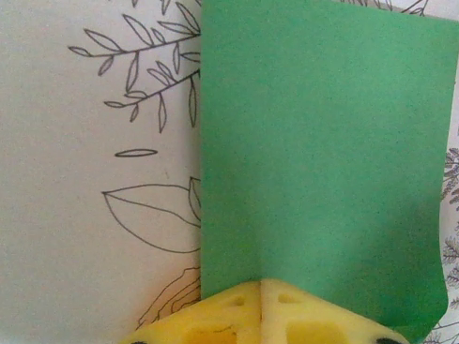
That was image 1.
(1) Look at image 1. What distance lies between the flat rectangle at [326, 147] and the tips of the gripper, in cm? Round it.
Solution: approximately 4 cm
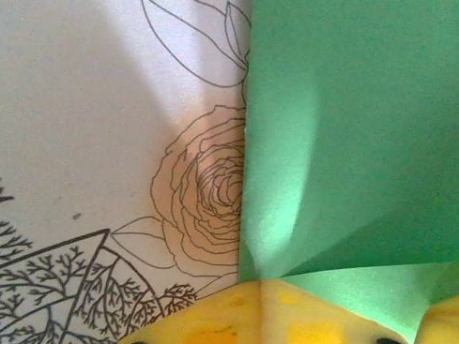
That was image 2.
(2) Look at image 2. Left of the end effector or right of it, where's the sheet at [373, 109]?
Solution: right
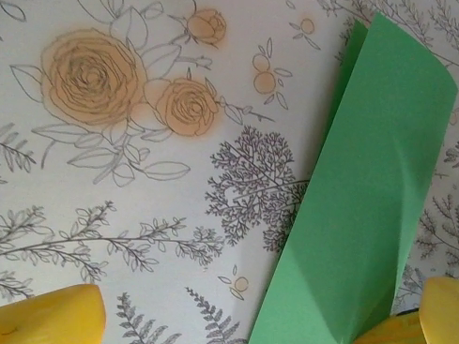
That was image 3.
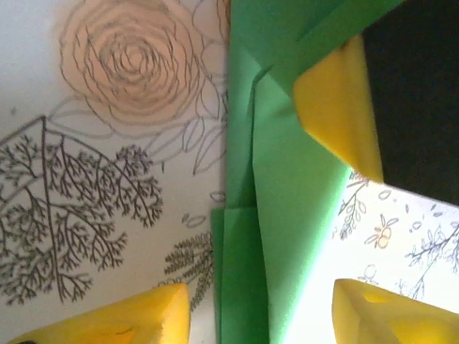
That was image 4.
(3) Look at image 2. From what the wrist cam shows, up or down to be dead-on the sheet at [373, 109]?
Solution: up
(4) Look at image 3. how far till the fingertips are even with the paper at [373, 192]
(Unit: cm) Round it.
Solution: approximately 12 cm
